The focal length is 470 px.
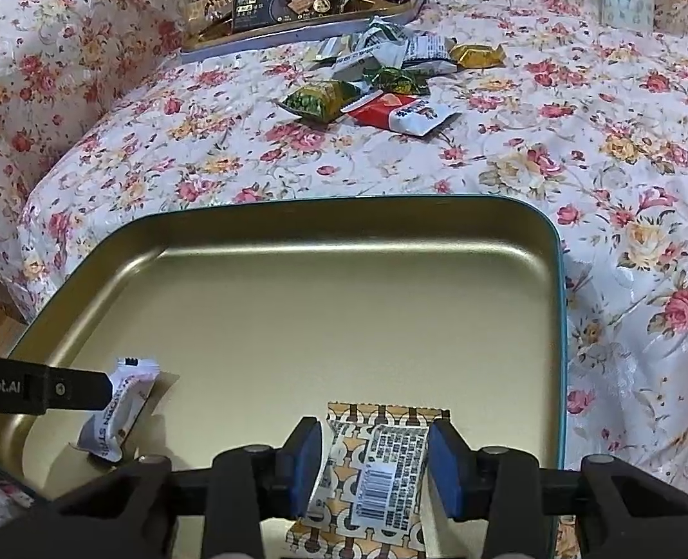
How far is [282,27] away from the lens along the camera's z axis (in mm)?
507

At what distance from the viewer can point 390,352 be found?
234 millimetres

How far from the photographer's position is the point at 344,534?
15.5 centimetres

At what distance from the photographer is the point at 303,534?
0.158 m

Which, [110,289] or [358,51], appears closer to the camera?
[110,289]

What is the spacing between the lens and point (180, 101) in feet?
1.518

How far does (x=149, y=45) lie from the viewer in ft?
1.962

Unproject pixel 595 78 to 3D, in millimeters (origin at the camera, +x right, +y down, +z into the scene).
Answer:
(215, -180, 354)

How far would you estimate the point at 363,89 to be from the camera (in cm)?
37.3

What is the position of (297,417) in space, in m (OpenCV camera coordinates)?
(-0.023, 0.065, 0.223)

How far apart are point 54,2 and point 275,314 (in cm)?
52.9

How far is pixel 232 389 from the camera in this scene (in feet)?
0.801

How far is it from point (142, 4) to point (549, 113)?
55.4 centimetres

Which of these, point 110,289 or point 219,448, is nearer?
point 219,448

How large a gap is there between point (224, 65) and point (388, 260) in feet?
1.297

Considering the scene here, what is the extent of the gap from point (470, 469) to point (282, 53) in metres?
0.525

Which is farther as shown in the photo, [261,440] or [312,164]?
[312,164]
